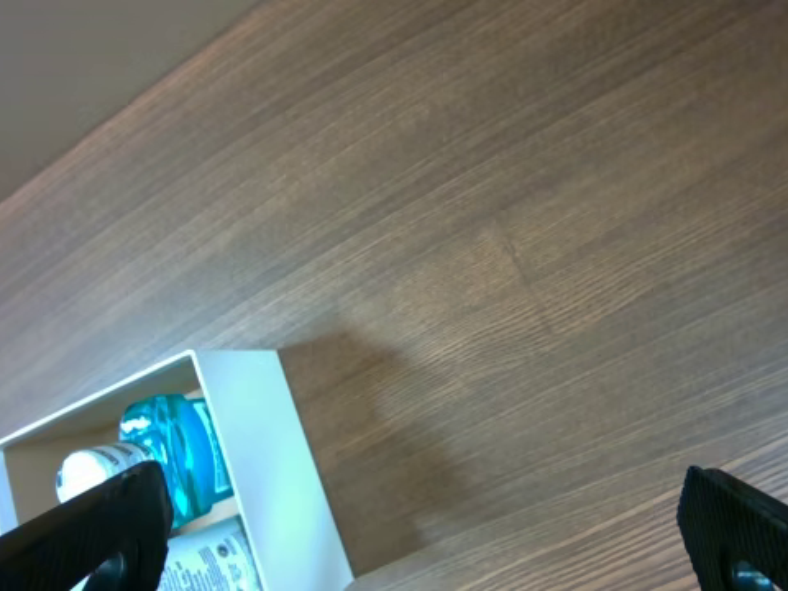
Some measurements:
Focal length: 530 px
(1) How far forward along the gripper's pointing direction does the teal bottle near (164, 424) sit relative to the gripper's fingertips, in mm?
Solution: 171 mm.
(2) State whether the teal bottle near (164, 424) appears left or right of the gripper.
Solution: Left.
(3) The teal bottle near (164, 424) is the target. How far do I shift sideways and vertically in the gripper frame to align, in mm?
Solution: 157 mm left, then 122 mm down.
